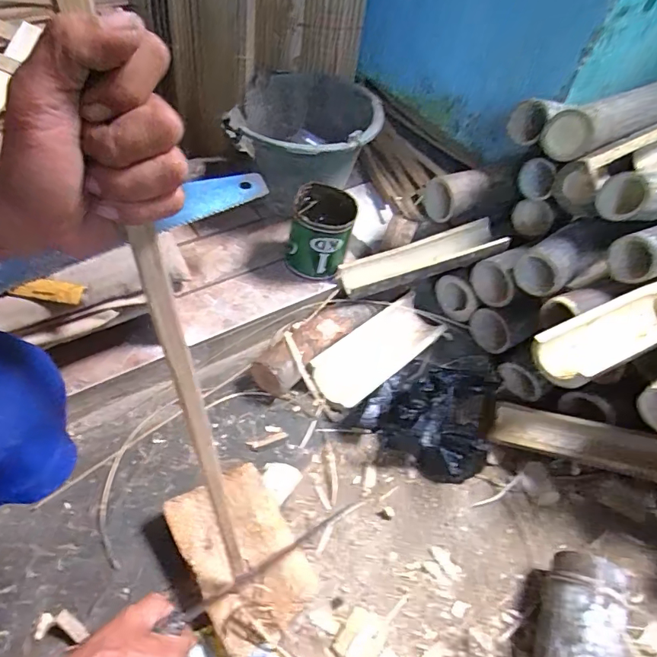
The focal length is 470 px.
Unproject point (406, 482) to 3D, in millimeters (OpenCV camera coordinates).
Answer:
(96, 196, 626)

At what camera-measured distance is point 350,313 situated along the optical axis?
0.717m

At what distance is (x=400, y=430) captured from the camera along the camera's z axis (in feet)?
2.001

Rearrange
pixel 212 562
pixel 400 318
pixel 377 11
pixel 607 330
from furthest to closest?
pixel 377 11 → pixel 400 318 → pixel 607 330 → pixel 212 562

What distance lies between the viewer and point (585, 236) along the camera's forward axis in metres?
0.686

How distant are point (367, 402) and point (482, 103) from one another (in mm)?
645

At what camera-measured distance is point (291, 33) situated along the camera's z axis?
0.863 m

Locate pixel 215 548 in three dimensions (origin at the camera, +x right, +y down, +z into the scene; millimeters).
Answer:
(-123, 232, 492)

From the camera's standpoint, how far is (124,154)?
0.689 ft

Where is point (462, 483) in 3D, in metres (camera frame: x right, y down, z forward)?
(0.167, 0.198, 0.635)

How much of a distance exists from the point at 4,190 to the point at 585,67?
840mm

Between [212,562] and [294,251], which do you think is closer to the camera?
[212,562]

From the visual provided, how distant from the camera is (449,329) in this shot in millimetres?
771

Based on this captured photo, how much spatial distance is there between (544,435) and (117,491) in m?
0.547

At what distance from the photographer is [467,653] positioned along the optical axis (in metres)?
0.520

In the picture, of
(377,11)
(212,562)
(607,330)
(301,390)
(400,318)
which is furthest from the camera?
(377,11)

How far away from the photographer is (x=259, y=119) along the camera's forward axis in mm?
815

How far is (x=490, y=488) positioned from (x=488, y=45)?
1.114 metres

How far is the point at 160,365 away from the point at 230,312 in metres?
0.130

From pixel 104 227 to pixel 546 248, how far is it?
0.562m

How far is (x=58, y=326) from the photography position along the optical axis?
1.595ft

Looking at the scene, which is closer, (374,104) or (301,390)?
(301,390)
